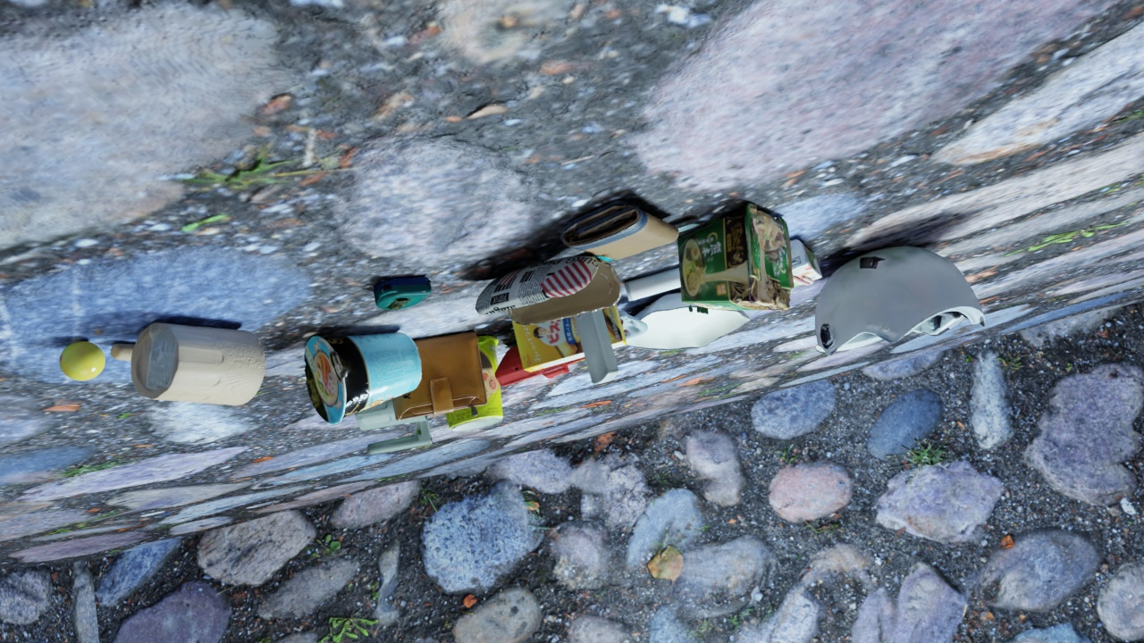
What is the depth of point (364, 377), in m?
0.98
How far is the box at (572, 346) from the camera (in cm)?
119.0
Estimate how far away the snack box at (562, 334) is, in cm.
108.2
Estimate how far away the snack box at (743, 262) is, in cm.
96.7
